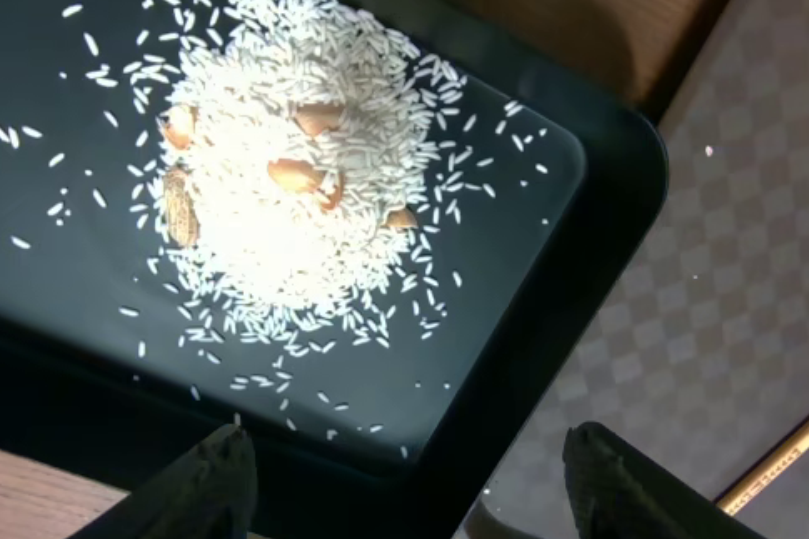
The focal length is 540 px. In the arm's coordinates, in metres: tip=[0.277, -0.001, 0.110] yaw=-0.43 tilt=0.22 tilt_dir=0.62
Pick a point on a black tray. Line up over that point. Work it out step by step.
Black tray: pixel (14, 377)
Spot straight below the gripper: (371, 270)
Error right in the image ≈ -0.131 m
Error up in the image ≈ -0.036 m
Image right, in the arm's axes = (cos(yaw), sin(yaw)) = (cos(-0.43), sin(-0.43)) = (0.909, -0.417)
Image up, in the arm's axes = (-sin(yaw), cos(yaw)) = (0.417, 0.909)
Move = error right × image right + error up × image up = -0.131 × (0.909, -0.417) + (-0.036) × (0.417, 0.909) = (-0.134, 0.022) m
New position = tip + move = (0.277, -0.001) + (-0.134, 0.022) = (0.143, 0.021) m
Length of the move = √((-0.134)² + 0.022²) = 0.136 m
Lined up before the move (within 0.02 m)? 0.136 ≥ 0.02, so no
